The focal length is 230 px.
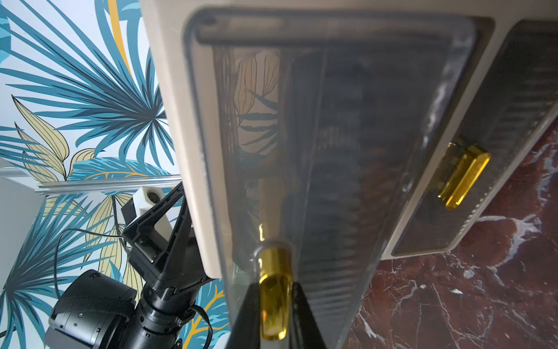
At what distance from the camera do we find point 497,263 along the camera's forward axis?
21.0cm

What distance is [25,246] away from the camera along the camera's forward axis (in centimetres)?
69.8

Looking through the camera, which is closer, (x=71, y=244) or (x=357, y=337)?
(x=357, y=337)

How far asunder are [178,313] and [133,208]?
0.132 m

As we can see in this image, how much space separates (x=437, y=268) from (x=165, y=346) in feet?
1.043

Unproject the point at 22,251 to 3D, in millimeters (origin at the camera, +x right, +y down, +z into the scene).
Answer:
(-802, 226, 691)

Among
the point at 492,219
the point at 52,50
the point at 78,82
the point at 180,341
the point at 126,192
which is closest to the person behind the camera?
the point at 492,219

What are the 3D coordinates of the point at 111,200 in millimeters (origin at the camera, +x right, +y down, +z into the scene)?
(-603, 85, 795)

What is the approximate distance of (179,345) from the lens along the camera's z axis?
0.271 meters

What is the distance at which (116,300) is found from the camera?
24.8 cm

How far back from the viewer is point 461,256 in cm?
24.3

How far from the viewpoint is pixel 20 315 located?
0.621 meters

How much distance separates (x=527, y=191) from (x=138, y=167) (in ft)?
2.918

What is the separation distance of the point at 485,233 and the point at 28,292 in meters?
1.050

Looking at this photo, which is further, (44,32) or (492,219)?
(44,32)

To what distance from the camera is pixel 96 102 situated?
0.529 metres

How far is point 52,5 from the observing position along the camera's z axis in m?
0.361
